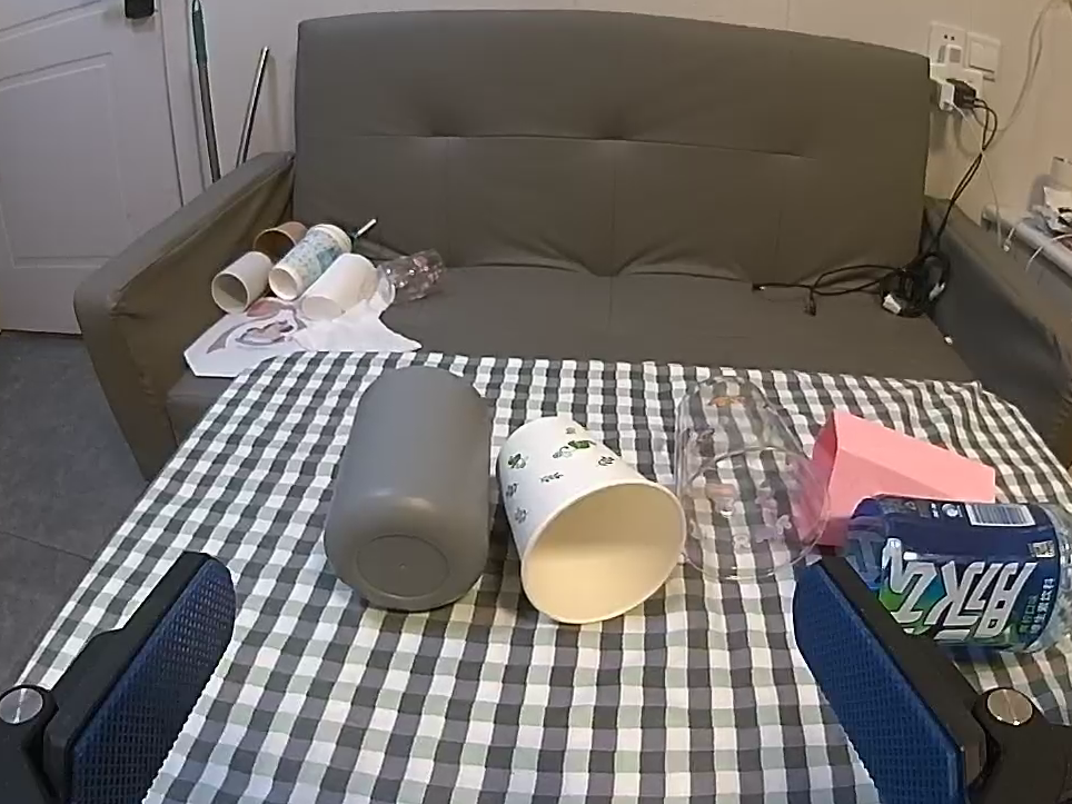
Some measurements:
the grey tumbler near (410, 506) real width: 66 mm
the grey tumbler near (410, 506) distance from viewpoint: 262 mm
distance from camera to the paper cup near (595, 530): 279 mm
the paper cup near (595, 530) real width: 66 mm
